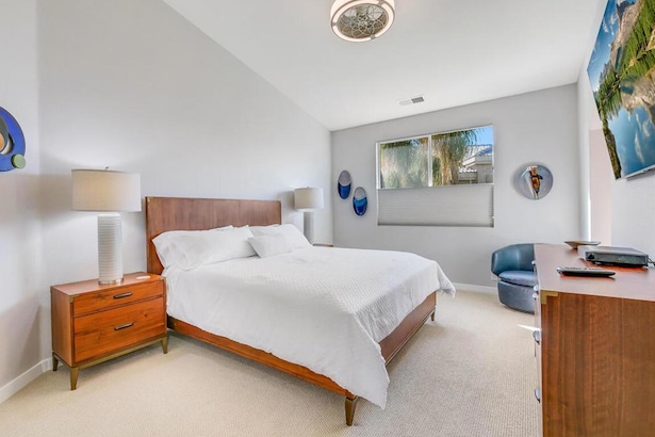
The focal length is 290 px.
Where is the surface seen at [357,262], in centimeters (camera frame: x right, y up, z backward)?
(27, -40, -266)

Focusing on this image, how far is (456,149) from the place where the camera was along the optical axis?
4380mm

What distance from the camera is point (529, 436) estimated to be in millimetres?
1568

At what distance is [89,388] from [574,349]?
2.72 m

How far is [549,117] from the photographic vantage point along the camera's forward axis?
373cm

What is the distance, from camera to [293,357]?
5.93 ft

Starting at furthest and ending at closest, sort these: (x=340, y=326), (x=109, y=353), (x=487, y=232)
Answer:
(x=487, y=232) > (x=109, y=353) > (x=340, y=326)

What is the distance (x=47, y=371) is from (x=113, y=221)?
1189 millimetres

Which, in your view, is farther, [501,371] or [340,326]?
[501,371]

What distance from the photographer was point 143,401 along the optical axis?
1844mm

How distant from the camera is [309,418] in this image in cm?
171

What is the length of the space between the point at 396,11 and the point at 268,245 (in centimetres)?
252

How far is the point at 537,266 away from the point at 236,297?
6.08 feet

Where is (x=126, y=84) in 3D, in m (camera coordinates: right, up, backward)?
(-1.81, 1.21, -2.59)

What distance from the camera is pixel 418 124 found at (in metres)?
4.65

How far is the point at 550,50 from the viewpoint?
2.98 meters

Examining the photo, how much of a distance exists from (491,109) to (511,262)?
83.3 inches

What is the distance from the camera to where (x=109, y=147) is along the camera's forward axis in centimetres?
248

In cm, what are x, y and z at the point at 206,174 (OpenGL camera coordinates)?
(-138, 50, -329)

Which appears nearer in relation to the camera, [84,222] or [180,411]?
[180,411]

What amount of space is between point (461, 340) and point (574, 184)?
2550 millimetres

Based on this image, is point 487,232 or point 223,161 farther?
point 487,232

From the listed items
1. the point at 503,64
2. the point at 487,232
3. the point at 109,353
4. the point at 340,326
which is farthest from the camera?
the point at 487,232
